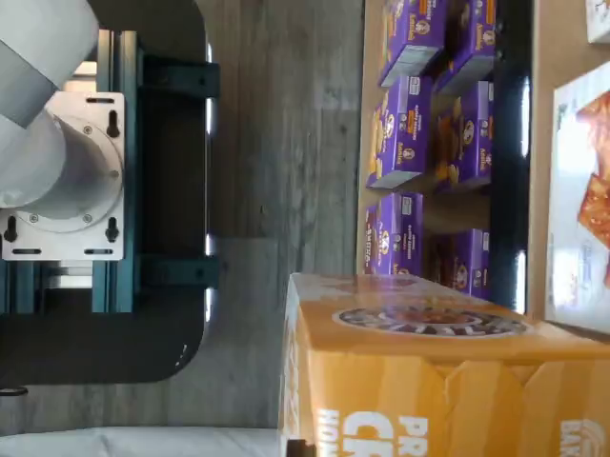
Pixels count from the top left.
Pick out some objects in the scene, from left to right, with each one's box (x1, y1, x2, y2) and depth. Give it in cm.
- purple snack box: [363, 205, 377, 274], 94.4 cm
- purple snack box: [367, 75, 433, 189], 82.1 cm
- purple snack box: [375, 193, 423, 276], 81.7 cm
- purple snack box: [379, 0, 448, 87], 83.2 cm
- purple snack box: [431, 229, 487, 299], 88.0 cm
- purple snack box: [436, 0, 497, 96], 85.5 cm
- purple snack box: [436, 81, 494, 190], 88.3 cm

